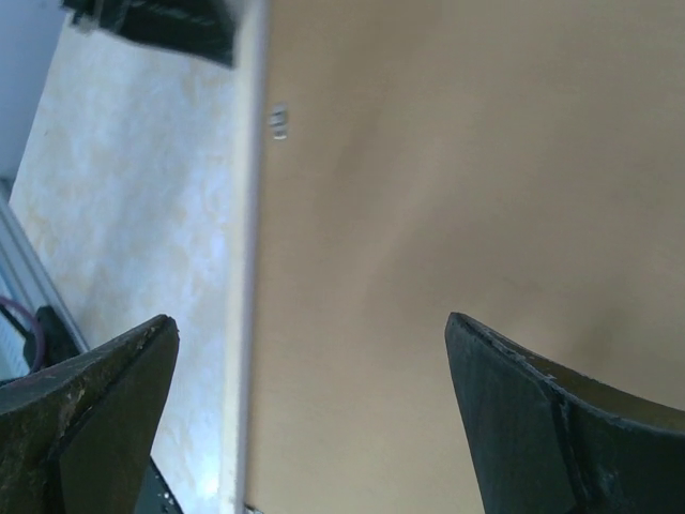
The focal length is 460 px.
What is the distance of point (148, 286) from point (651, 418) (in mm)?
350

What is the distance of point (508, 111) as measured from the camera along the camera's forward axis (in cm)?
20.9

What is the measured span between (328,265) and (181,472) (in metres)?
0.206

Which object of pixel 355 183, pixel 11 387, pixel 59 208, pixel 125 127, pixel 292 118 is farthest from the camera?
pixel 59 208

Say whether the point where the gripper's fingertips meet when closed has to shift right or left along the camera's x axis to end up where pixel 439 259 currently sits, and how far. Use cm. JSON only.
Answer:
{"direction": "right", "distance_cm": 5.7}

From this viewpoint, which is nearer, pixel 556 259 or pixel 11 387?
pixel 11 387

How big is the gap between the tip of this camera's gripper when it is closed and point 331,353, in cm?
11.4

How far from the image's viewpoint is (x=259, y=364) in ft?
0.941

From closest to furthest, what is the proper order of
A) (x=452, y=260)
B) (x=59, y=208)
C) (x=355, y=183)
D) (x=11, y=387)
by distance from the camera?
(x=11, y=387) → (x=452, y=260) → (x=355, y=183) → (x=59, y=208)

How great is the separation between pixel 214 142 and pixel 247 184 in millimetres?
45

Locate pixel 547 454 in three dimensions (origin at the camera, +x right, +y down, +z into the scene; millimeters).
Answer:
(38, 36, 86)

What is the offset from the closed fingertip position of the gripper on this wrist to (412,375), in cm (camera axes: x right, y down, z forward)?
(4.5, 3.8, 8.5)

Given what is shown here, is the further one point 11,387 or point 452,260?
point 452,260

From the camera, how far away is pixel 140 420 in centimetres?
11.4

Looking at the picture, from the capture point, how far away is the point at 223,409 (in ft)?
1.018

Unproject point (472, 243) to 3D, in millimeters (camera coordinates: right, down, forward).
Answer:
(60, -6, 218)

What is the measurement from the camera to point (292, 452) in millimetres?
270

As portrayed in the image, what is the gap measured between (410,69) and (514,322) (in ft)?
0.439

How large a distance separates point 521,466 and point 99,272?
1.297 feet

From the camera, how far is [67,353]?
1.371ft

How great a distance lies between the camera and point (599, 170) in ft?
0.623

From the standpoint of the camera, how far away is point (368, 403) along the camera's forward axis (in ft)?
0.808

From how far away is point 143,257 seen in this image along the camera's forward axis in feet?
1.187

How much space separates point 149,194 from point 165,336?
0.842 feet

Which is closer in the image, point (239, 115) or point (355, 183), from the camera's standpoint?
point (355, 183)

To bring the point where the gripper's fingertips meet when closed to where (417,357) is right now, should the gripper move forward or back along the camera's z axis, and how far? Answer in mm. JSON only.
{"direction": "forward", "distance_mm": 84}

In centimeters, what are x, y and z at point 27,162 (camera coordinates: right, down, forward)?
(-33.7, -10.1, 47.7)
